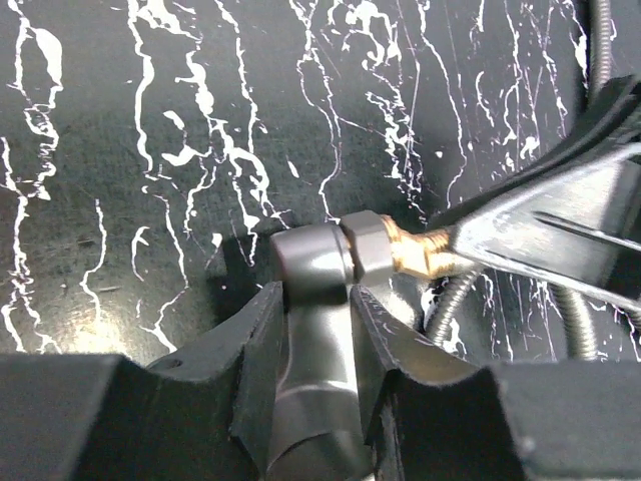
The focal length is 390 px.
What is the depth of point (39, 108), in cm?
18.8
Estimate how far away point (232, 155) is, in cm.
21.7
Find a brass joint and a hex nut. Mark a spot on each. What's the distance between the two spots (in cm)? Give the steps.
Brass joint: pixel (419, 255), depth ~ 16.8 cm
Hex nut: pixel (364, 227), depth ~ 16.1 cm
Gap in the image plane ~ 2.7 cm
Depth gap = 16.8 - 16.1 = 0.7 cm
Distance = sqrt(gap in the image plane**2 + depth gap**2) = sqrt(2.7**2 + 0.7**2) = 2.8 cm
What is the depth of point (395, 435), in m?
0.074
